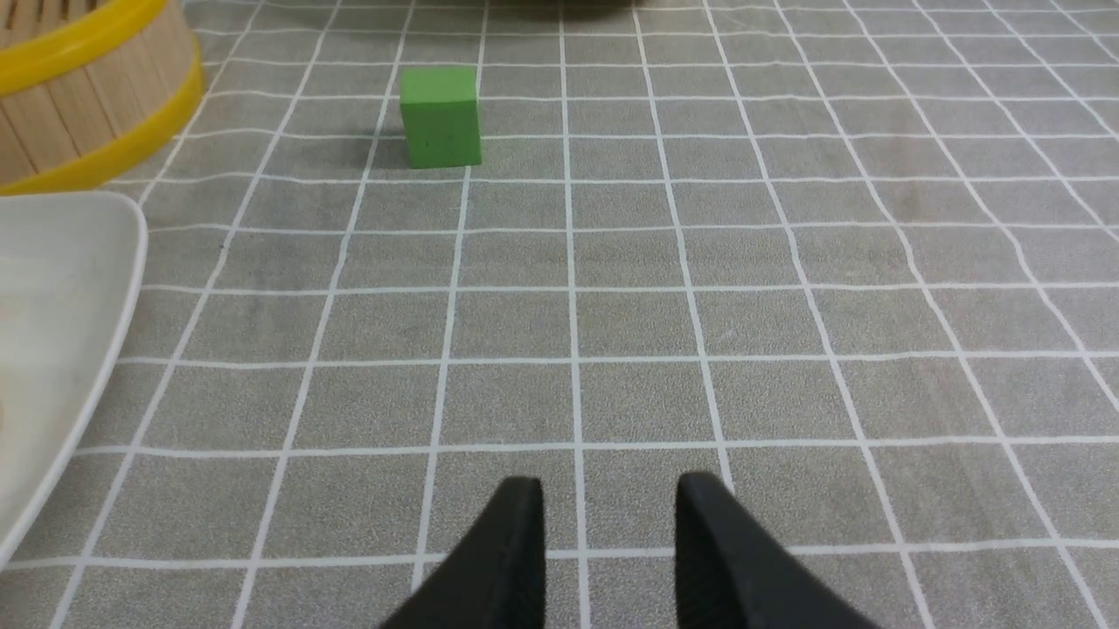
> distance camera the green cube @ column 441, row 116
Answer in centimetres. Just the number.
37.3
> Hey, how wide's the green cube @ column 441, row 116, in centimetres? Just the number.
3.6
